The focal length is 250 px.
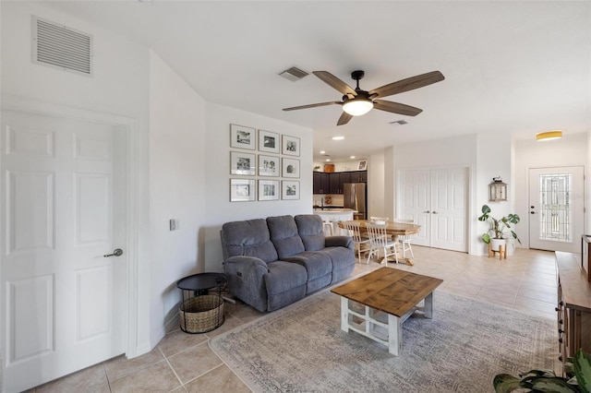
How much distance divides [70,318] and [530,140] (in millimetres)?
8376

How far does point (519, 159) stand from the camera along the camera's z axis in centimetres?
589

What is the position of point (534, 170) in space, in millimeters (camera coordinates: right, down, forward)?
(5482, -604, 5730)

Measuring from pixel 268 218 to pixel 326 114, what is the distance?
188 cm

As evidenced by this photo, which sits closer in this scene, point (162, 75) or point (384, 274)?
point (162, 75)

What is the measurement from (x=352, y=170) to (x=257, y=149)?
5.83m

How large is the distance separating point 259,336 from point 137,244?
4.50 feet

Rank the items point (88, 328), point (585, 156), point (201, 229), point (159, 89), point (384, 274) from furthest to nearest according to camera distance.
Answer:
point (585, 156), point (201, 229), point (384, 274), point (159, 89), point (88, 328)

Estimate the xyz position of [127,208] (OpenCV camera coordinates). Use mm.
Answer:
(-1379, 103, 2053)

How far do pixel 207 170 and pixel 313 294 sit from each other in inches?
87.6

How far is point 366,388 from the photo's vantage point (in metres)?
1.73

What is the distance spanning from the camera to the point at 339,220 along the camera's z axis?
620cm

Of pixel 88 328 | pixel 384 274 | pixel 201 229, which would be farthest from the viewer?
pixel 201 229

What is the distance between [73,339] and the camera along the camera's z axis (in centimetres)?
188

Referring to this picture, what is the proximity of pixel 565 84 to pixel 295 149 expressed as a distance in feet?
11.7

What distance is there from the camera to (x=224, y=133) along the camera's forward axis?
3.67 m

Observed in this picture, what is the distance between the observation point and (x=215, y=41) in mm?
2094

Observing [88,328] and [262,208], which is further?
[262,208]

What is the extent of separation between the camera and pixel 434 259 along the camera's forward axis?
16.2ft

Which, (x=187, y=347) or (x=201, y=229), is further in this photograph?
(x=201, y=229)

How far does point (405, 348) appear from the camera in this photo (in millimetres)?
2166

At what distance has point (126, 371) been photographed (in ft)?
6.24

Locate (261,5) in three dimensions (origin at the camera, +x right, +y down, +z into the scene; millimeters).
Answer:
(-227, -1288, 1677)
